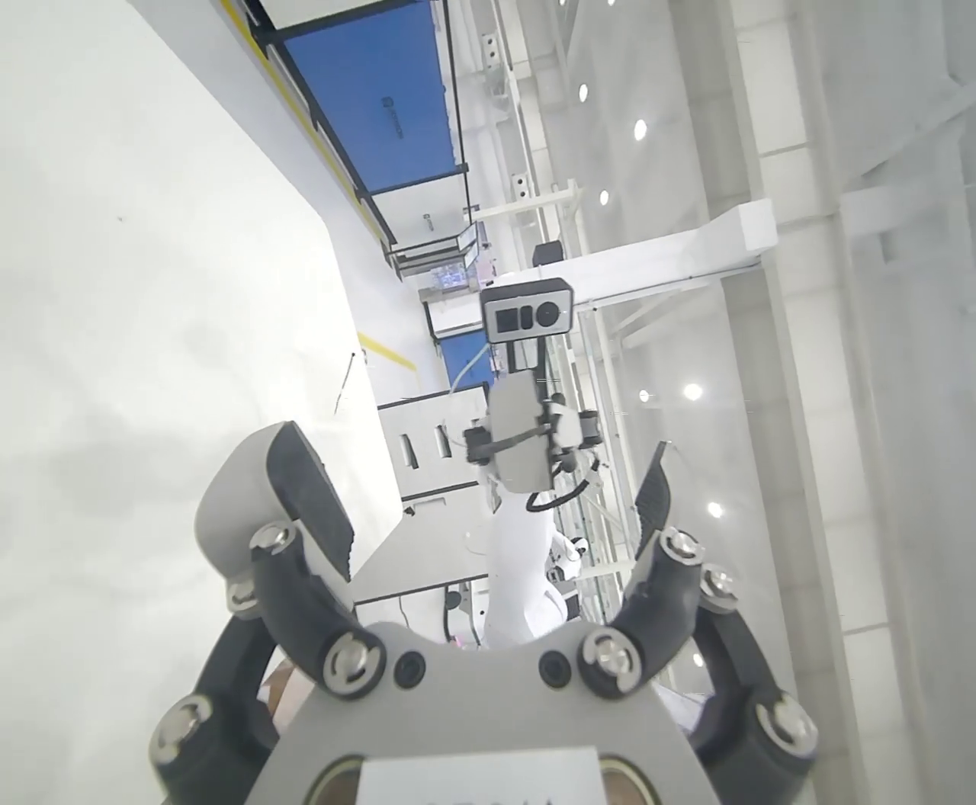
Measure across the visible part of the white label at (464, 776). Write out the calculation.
Real size ≈ 3.3 cm
Opposite edges: (361, 776), (600, 776)
Size in the image = 600 − 361 = 239 px
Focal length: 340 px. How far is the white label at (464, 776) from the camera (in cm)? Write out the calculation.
Depth = focal length × real size ÷ size in the image = 340 × 3.3 ÷ 239 = 4.7 cm
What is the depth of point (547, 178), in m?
4.410
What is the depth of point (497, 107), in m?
3.962
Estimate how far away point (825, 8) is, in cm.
209.3
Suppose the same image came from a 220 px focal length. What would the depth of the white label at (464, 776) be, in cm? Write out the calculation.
Depth = focal length × real size ÷ size in the image = 220 × 3.3 ÷ 239 = 3.0 cm
